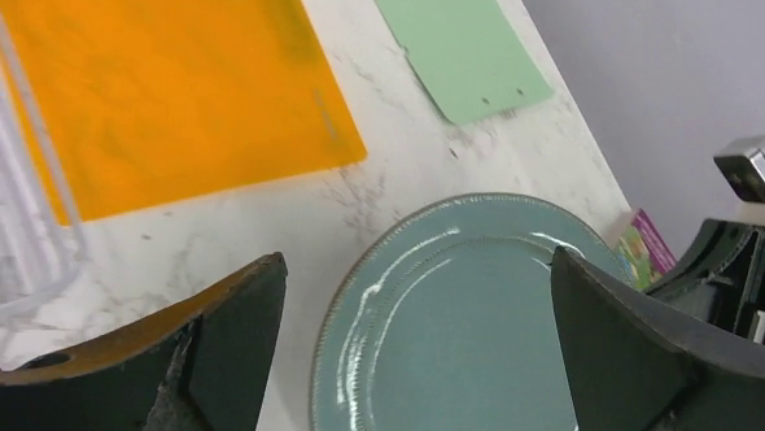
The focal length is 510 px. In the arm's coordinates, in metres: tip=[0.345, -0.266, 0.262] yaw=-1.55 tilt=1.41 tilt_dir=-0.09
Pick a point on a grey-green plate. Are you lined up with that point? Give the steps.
Grey-green plate: pixel (442, 410)
Going straight down, the gripper lands at: (206, 382)
Error right in the picture ≈ 0.114 m
Error up in the picture ≈ -0.020 m
Picture right, in the arm's axes = (cos(yaw), sin(yaw)) = (cos(-1.55), sin(-1.55)) = (0.021, -1.000)
Picture up, in the arm's axes = (-sin(yaw), cos(yaw)) = (1.000, 0.021)
Move = error right × picture right + error up × picture up = 0.114 × (0.021, -1.000) + (-0.020) × (1.000, 0.021) = (-0.018, -0.114) m
Target = tip + move = (0.345, -0.266) + (-0.018, -0.114) = (0.327, -0.380) m
Distance to move = √((-0.018)² + (-0.114)²) = 0.115 m
Lined up (within 0.02 m)? 0.115 ≥ 0.02, so no
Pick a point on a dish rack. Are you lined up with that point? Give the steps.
Dish rack: pixel (42, 251)
Going straight down, the gripper lands at: (206, 382)
Error right in the picture ≈ -0.111 m
Error up in the picture ≈ 0.066 m
Picture right, in the arm's axes = (cos(yaw), sin(yaw)) = (cos(-1.55), sin(-1.55)) = (0.021, -1.000)
Picture up, in the arm's axes = (-sin(yaw), cos(yaw)) = (1.000, 0.021)
Move = error right × picture right + error up × picture up = -0.111 × (0.021, -1.000) + 0.066 × (1.000, 0.021) = (0.064, 0.112) m
Target = tip + move = (0.345, -0.266) + (0.064, 0.112) = (0.409, -0.154) m
Distance to move = √(0.064² + 0.112²) = 0.129 m
Lined up (within 0.02 m)? 0.129 ≥ 0.02, so no
